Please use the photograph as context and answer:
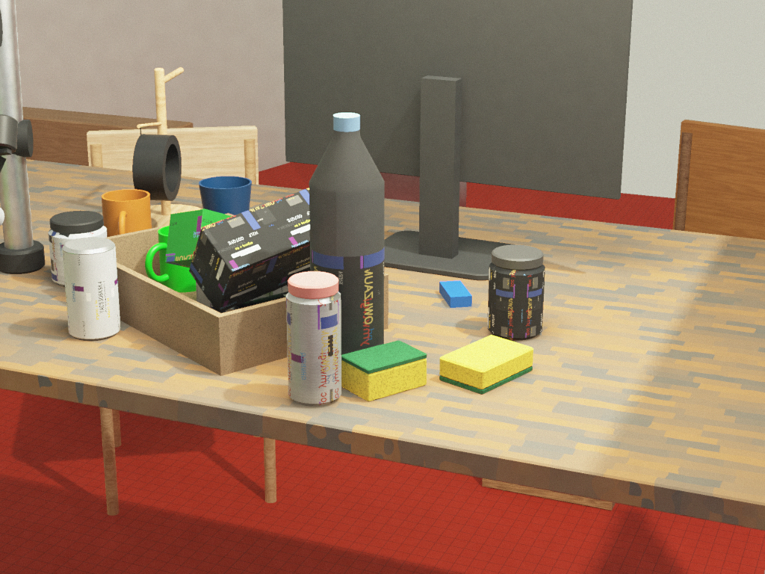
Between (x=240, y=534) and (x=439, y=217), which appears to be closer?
(x=439, y=217)

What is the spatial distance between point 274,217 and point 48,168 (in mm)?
1080

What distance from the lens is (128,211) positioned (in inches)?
76.99

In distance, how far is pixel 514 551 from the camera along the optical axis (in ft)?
9.86

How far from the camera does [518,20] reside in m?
1.87

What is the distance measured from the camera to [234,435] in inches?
141.14

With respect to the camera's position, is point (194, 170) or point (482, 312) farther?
point (194, 170)

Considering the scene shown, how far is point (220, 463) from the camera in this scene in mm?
3426

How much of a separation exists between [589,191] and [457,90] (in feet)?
0.79

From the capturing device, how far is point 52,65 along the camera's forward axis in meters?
5.26

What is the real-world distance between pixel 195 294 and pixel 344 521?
1401mm

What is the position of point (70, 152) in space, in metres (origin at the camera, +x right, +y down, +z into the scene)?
(-0.865, -0.374, 3.654)

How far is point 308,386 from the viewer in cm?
148.4

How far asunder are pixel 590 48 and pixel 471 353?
0.52 metres

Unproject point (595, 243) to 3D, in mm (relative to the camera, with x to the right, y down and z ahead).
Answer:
(342, -70, 2109)

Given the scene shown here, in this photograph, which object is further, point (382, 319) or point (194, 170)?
point (194, 170)

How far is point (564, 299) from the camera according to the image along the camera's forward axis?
1.85m

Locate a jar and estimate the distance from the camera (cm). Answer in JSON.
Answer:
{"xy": [515, 292], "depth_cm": 167.0}
